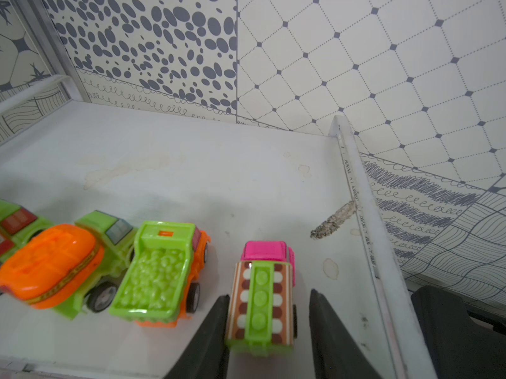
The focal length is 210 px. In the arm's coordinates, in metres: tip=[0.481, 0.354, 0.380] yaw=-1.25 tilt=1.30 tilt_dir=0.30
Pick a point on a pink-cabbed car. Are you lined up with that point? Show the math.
Pink-cabbed car: pixel (264, 295)
Where the gripper would land if lowered vertically: (269, 306)
Offset right in the image ~ -0.004 m
Offset up in the image ~ -0.002 m
Image right, in the arm's axes = (cos(yaw), sin(yaw)) = (cos(-1.25), sin(-1.25)) = (0.315, -0.949)
Image up, in the arm's axes = (-sin(yaw), cos(yaw)) = (0.949, 0.315)
Move = offset right * image right + offset up * image up = -0.004 * (0.315, -0.949) + (-0.002) * (0.949, 0.315) = (-0.003, 0.003) m
Target = tip + move = (0.481, 0.354) + (-0.003, 0.003) = (0.478, 0.357) m
Distance to move = sqrt((-0.003)**2 + 0.003**2) = 0.004 m
Lined up (within 0.02 m)? 0.004 < 0.02, so yes
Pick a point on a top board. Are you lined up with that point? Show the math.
Top board: pixel (197, 171)
Where the gripper would land if lowered vertically: (269, 306)
Offset right in the image ~ -0.058 m
Offset up in the image ~ 0.101 m
Image right, in the arm's axes = (cos(yaw), sin(yaw)) = (cos(-1.25), sin(-1.25)) = (0.315, -0.949)
Image up, in the arm's axes = (-sin(yaw), cos(yaw)) = (0.949, 0.315)
Move = offset right * image right + offset up * image up = -0.058 * (0.315, -0.949) + 0.101 * (0.949, 0.315) = (0.078, 0.087) m
Target = tip + move = (0.481, 0.354) + (0.078, 0.087) = (0.559, 0.441) m
Distance to move = sqrt(0.078**2 + 0.087**2) = 0.117 m
Lined up (within 0.02 m)? 0.117 >= 0.02, so no
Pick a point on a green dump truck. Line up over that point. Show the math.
Green dump truck: pixel (160, 273)
Where the gripper would land if lowered vertically: (269, 306)
Offset right in the image ~ -0.047 m
Offset up in the image ~ 0.006 m
Image right, in the arm's axes = (cos(yaw), sin(yaw)) = (cos(-1.25), sin(-1.25)) = (0.315, -0.949)
Image up, in the arm's axes = (-sin(yaw), cos(yaw)) = (0.949, 0.315)
Move = offset right * image right + offset up * image up = -0.047 * (0.315, -0.949) + 0.006 * (0.949, 0.315) = (-0.009, 0.046) m
Target = tip + move = (0.481, 0.354) + (-0.009, 0.046) = (0.472, 0.400) m
Distance to move = sqrt((-0.009)**2 + 0.046**2) = 0.047 m
Lined up already (within 0.02 m)? 0.047 >= 0.02, so no
